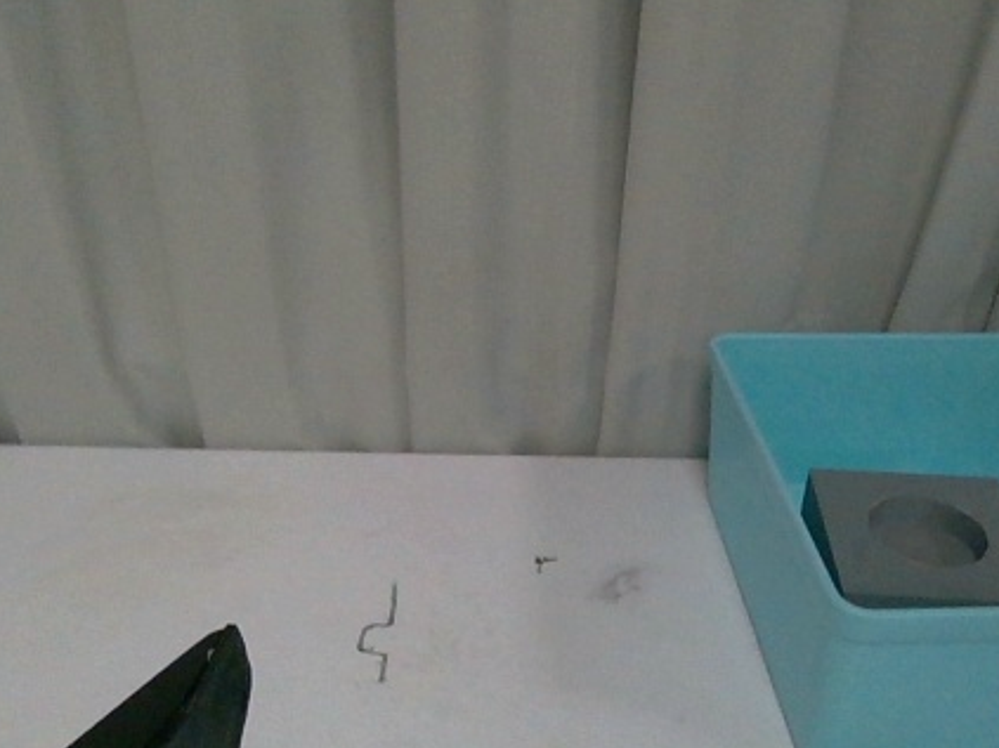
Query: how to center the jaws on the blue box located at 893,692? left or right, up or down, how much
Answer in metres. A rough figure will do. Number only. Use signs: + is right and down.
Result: (0.13, 0.19)
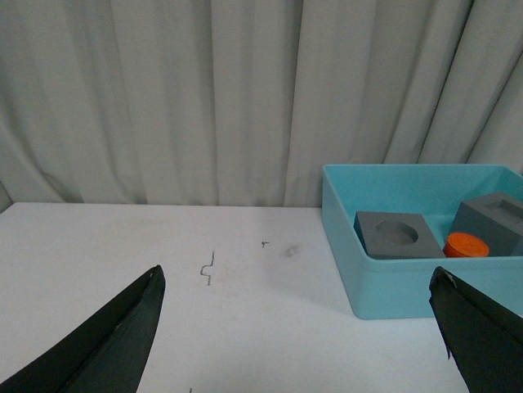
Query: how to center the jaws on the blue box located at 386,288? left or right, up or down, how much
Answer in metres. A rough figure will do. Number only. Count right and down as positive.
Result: (0.13, 0.19)
